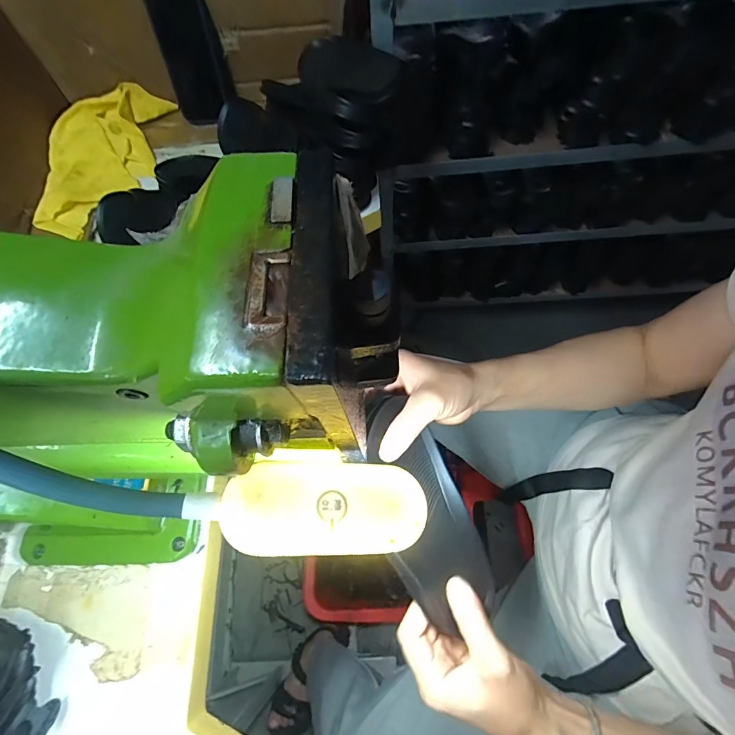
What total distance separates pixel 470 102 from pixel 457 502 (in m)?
0.687

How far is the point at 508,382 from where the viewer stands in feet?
1.116

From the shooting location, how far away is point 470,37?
619 mm

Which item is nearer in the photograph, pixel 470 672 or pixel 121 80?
pixel 470 672

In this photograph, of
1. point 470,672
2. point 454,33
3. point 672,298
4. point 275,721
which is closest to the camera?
point 470,672

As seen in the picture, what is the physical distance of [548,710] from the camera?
0.900 ft

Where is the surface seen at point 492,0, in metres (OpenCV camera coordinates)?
(0.165, -0.487, 0.506)

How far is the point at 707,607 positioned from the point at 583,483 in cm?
20.1

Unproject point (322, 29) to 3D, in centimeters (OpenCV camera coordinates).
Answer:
(-7.1, -53.7, 60.6)

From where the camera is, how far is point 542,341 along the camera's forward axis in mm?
1317

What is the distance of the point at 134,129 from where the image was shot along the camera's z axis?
0.667 m

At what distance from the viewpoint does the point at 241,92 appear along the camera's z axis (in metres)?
0.682

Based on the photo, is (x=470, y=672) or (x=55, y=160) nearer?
(x=470, y=672)

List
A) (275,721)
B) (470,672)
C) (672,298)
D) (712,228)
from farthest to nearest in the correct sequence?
(672,298)
(712,228)
(275,721)
(470,672)

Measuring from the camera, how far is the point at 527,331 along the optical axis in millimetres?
1284

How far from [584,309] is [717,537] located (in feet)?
3.770

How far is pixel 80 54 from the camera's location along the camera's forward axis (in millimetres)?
646

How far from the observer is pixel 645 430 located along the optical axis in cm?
42.3

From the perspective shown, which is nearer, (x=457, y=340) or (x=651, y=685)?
(x=651, y=685)

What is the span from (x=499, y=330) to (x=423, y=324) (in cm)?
26.4

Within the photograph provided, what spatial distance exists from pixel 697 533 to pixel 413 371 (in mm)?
210

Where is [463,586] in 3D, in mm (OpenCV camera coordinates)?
(73, 166, 288)

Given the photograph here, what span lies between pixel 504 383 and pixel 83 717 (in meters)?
0.491
